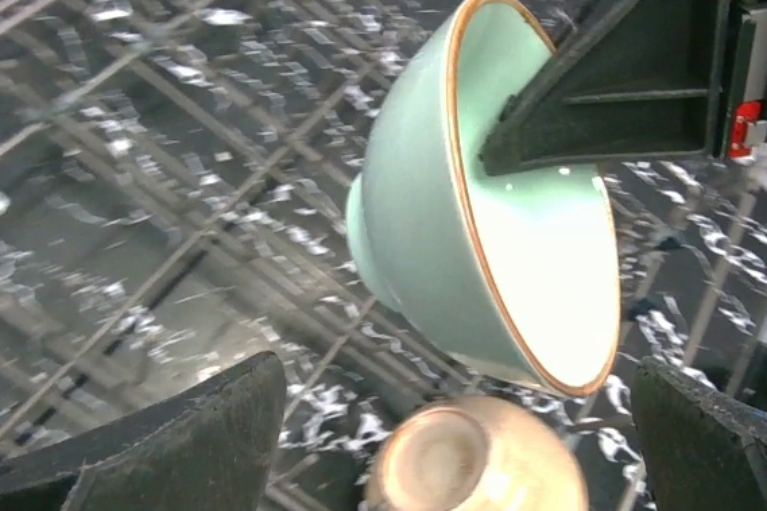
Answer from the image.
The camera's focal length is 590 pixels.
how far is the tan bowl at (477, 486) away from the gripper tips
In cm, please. 13.2
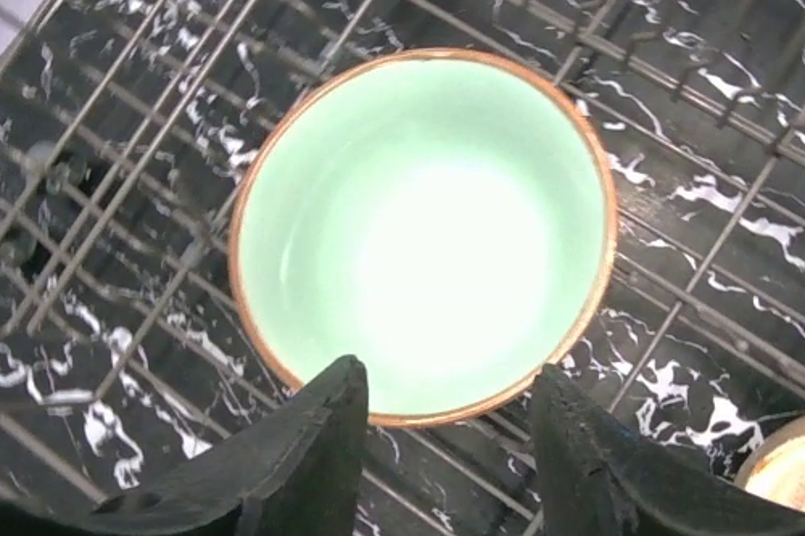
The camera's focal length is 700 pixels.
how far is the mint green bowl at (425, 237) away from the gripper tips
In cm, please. 9.6
